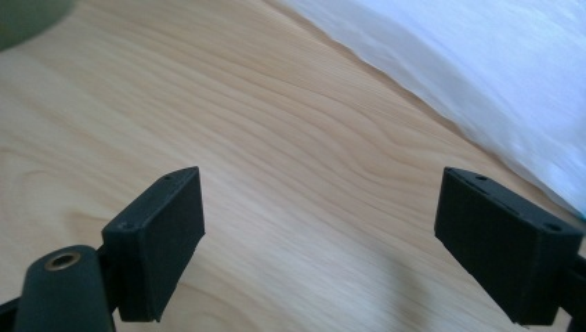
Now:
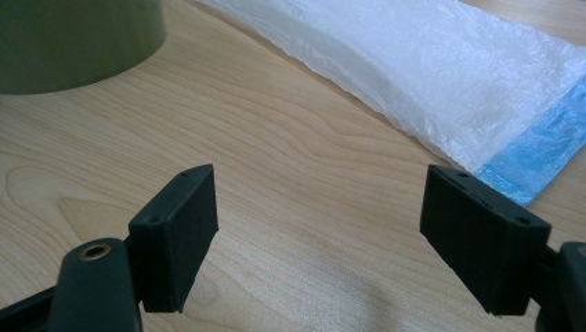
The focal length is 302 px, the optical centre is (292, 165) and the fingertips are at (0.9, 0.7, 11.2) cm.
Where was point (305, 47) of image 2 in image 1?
[355, 31]
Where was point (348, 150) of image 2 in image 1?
[409, 167]
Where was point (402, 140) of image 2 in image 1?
[479, 156]
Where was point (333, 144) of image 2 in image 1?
[390, 158]
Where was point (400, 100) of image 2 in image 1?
[476, 104]
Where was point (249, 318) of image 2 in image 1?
out of view
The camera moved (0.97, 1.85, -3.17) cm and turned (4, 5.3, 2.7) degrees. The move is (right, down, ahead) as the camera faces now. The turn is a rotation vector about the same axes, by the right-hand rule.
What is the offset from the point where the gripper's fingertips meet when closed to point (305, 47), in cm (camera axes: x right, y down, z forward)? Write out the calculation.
In image 1: (355, 31)
Lens distortion: small
Corrected for the turn = (355, 31) rotated by (-4, -5.3, -2.7) degrees = (319, 55)
Shift in x = 319 − 305 = 14 px
Pixels from centre = 319 − 292 = 27 px
Depth = (focal length × move right − pixels from centre × move ahead) / shift = (302 × 0.97 − 27 × (-3.17)) / 14 = (292.94 − (-85.59)) / 14 = 378.53 / 14 = 27.0 cm
Right of the camera = (x − centre x) × depth / focal length = (305 − 292) × 27.0 / 302 = 1.2 cm
Down from the camera = (y − centre y) × depth / focal length = (47 − 165) × 27.0 / 302 = -10.5 cm
Offset = (right, down, depth) − fingertips = (1.2, -10.5, 27.0) − (0.9, 0.7, 11.2) = (0.3, -11.2, 15.8) cm
If I closed now, would that point be between the fingertips? no
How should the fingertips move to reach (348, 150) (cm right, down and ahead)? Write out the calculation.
In image 1: (409, 167)
Lens distortion: small
Corrected for the turn = (409, 167) rotated by (-4, -5.3, -2.7) degrees = (379, 183)
Shift in y = 183 − 150 = 33 px
Pixels from centre = 183 − 165 = 18 px
Depth = (focal length × move down − pixels from centre × move ahead) / shift = (302 × 1.85 − 18 × (-3.17)) / 33 = (558.7 − (-57.06)) / 33 = 615.76 / 33 = 18.7 cm
Right of the camera = (x − centre x) × depth / focal length = (348 − 292) × 18.7 / 302 = 3.5 cm
Down from the camera = (y − centre y) × depth / focal length = (150 − 165) × 18.7 / 302 = -0.9 cm
Offset = (right, down, depth) − fingertips = (3.5, -0.9, 18.7) − (0.9, 0.7, 11.2) = (2.6, -1.6, 7.5) cm
If I closed now, would that point be between the fingertips? no
